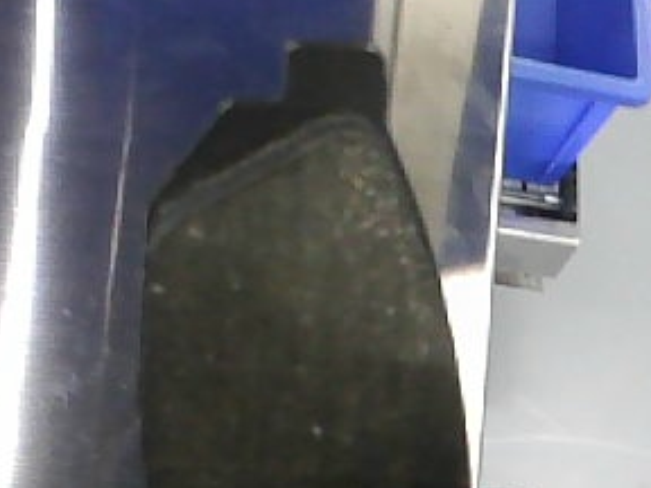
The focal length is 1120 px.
Guess how far pixel [143, 75] is from the lens. (in inches) Format: JSON
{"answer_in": 15.8}
Depth estimate for pixel [340, 136], please. (in inches) Format: JSON
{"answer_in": 4.6}
How far does the camera sit from pixel [172, 75] (inches)? Format: JSON
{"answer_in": 15.8}
What depth would a depth sensor at the camera report for pixel [527, 44] (inches)? Format: JSON
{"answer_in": 47.7}
how far away is pixel [622, 89] from the camera in this shot
(in inches) Format: JSON
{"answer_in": 37.4}
